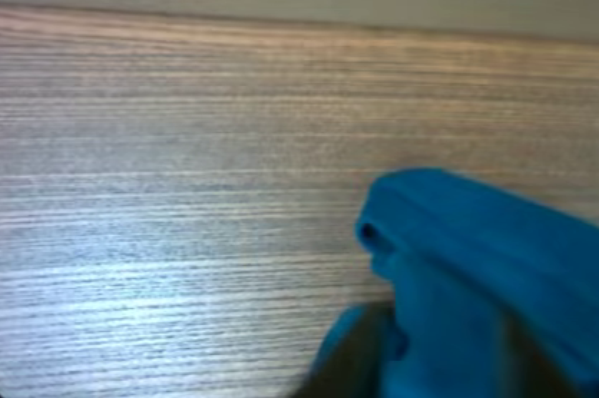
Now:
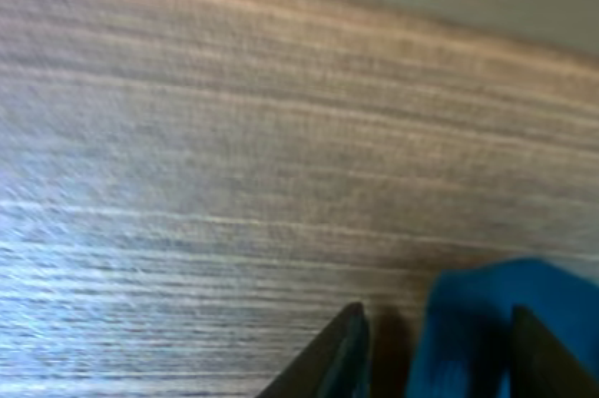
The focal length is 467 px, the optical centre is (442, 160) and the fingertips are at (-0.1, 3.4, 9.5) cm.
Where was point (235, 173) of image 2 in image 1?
[250, 143]
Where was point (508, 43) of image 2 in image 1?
[418, 34]
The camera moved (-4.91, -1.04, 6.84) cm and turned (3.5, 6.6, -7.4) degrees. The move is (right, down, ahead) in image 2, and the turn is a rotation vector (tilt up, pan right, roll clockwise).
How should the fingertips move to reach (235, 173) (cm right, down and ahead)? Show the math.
Same point in image 1: (250, 143)
Lens distortion: small
Without the rotation = (250, 143) rotated by (-3.5, -6.6, 7.4) degrees = (187, 142)
Disparity in x = 187 - 235 = -48 px
Pixels from centre = 187 - 442 = -255 px
Depth = (focal length · move right - pixels from centre · move ahead) / disparity = (467 · (-4.91) - (-255) · 6.84) / (-48) = (-2292.97 - (-1744.2)) / (-48) = -548.77 / (-48) = 11.4 cm
Right of the camera = (x - centre x) · depth / focal length = (235 - 442) · 11.4 / 467 = -5.1 cm
Down from the camera = (y - centre y) · depth / focal length = (173 - 160) · 11.4 / 467 = 0.3 cm
From the fingertips = (right, down, depth) - fingertips = (-5.1, 0.3, 11.4) - (-0.1, 3.4, 9.5) = (-5.0, -3.1, 1.9) cm
Would the fingertips close on that exact spot? no
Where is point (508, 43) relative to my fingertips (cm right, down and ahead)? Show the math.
Same point in image 1: (418, 34)
Lens distortion: small
Without the rotation = (418, 34) rotated by (-3.5, -6.6, 7.4) degrees = (379, 57)
Disparity in x = 379 - 508 = -129 px
Pixels from centre = 379 - 442 = -63 px
Depth = (focal length · move right - pixels from centre · move ahead) / disparity = (467 · (-4.91) - (-63) · 6.84) / (-129) = (-2292.97 - (-430.92)) / (-129) = -1862.05 / (-129) = 14.4 cm
Right of the camera = (x - centre x) · depth / focal length = (508 - 442) · 14.4 / 467 = 2.0 cm
Down from the camera = (y - centre y) · depth / focal length = (43 - 160) · 14.4 / 467 = -3.6 cm
From the fingertips = (right, down, depth) - fingertips = (2.0, -3.6, 14.4) - (-0.1, 3.4, 9.5) = (2.1, -7.0, 4.9) cm
Would the fingertips close on that exact spot? no
